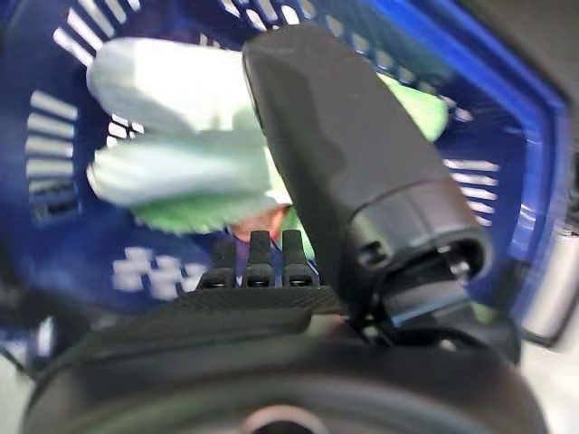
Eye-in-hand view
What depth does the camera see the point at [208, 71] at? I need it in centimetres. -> 22.4
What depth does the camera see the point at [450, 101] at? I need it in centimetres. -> 26.9
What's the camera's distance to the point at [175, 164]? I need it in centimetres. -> 26.6
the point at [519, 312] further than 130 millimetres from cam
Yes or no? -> yes
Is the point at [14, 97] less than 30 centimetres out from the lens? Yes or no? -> yes
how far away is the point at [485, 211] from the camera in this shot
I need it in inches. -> 11.9
